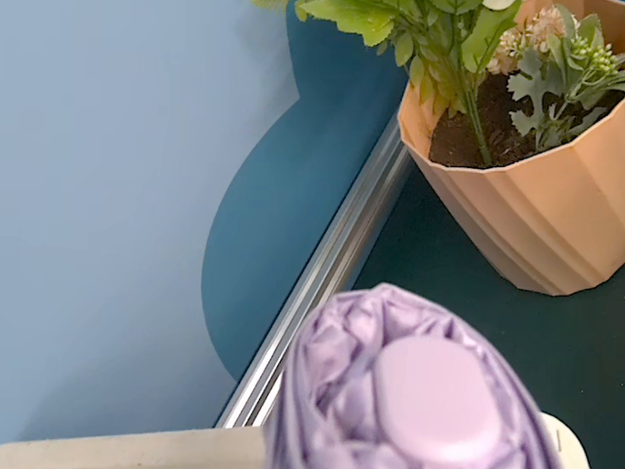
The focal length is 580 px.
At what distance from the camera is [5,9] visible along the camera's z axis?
40.1cm

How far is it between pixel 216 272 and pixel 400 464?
464 mm

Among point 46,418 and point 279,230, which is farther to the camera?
point 279,230

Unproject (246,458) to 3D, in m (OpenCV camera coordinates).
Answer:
(-0.027, 0.093, 0.268)

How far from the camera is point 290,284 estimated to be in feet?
1.94

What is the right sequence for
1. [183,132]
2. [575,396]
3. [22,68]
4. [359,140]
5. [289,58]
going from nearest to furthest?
1. [22,68]
2. [575,396]
3. [183,132]
4. [289,58]
5. [359,140]

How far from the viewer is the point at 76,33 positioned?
432 mm

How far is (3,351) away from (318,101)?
334 mm

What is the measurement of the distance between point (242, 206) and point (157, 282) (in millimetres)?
99

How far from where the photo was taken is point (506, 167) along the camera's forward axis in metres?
0.38

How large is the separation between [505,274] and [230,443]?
0.33 metres

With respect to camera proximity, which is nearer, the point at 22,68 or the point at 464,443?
the point at 464,443

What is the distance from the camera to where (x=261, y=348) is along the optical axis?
53.0cm

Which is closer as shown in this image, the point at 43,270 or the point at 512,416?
the point at 512,416

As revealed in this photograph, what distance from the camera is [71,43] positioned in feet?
1.41

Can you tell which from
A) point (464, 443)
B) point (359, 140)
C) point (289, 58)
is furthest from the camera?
point (359, 140)

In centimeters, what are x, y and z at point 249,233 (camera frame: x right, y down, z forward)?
(-5.3, 0.0, 55.1)

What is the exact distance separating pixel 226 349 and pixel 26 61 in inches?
10.44

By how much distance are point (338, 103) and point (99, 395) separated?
33.6 centimetres

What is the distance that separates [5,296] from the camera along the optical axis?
419mm

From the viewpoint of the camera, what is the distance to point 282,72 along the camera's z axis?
55.8 centimetres

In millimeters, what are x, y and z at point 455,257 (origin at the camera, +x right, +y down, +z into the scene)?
(150, 24, 589)

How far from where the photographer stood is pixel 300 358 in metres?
0.09
